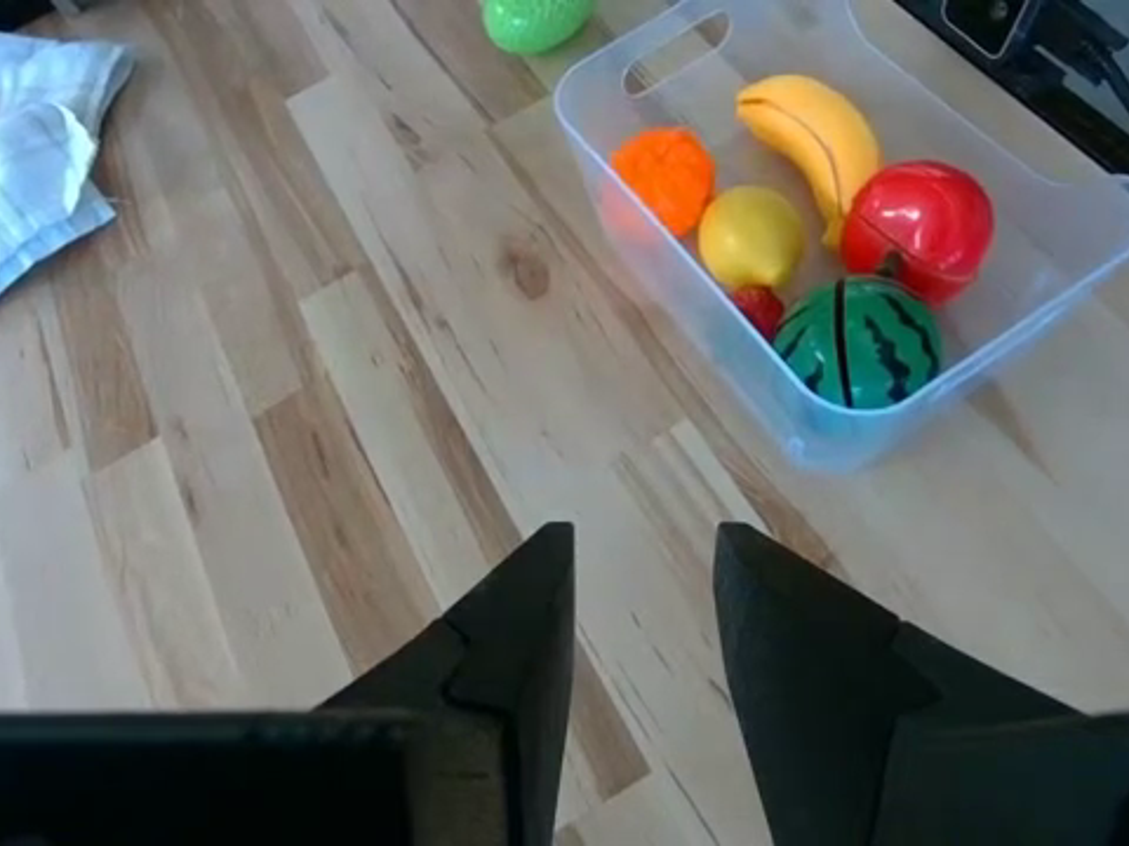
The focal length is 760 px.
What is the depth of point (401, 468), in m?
0.341
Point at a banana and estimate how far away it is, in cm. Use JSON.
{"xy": [817, 137], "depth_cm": 33.0}
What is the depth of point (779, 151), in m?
0.371
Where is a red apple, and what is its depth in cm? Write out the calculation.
Pixel: (918, 224)
Opposite edges: (855, 200), (986, 252)
Apparent size = sqrt((986 - 855)**2 + (252 - 200)**2) = 141 px
Physical size ~ 5.5 cm
Depth = focal length * physical size / apparent size = 760 * 5.5 / 141 = 29.6 cm
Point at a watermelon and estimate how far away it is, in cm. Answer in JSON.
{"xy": [859, 344], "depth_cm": 27.7}
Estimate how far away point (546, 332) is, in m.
0.358
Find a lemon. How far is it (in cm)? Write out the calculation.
Pixel: (749, 236)
Opposite edges: (697, 234), (807, 240)
Apparent size = sqrt((807 - 697)**2 + (240 - 234)**2) = 110 px
Physical size ~ 4.8 cm
Depth = focal length * physical size / apparent size = 760 * 4.8 / 110 = 33.2 cm
